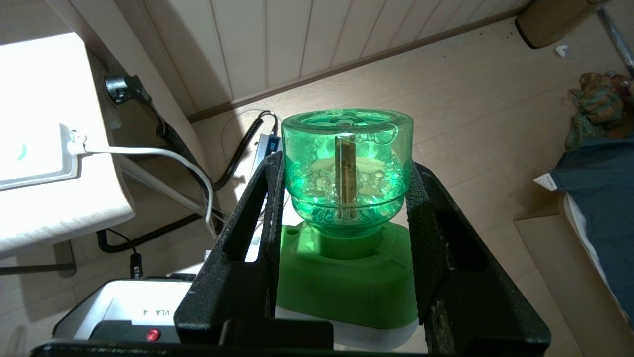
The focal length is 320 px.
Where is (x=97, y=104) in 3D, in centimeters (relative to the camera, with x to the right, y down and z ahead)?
(-25.9, -8.8, 36.8)

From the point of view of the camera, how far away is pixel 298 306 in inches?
4.78

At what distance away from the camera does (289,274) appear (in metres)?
0.121

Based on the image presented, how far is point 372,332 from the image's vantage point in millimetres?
116

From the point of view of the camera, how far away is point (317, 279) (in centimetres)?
11.8

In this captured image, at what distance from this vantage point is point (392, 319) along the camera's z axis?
0.114m

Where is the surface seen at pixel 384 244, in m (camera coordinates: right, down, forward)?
(0.026, 0.026, 0.127)

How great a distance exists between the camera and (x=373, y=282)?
11.4 centimetres

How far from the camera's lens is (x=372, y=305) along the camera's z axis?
0.114 m

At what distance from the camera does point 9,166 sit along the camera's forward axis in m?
0.331

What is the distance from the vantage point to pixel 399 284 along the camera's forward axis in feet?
0.381
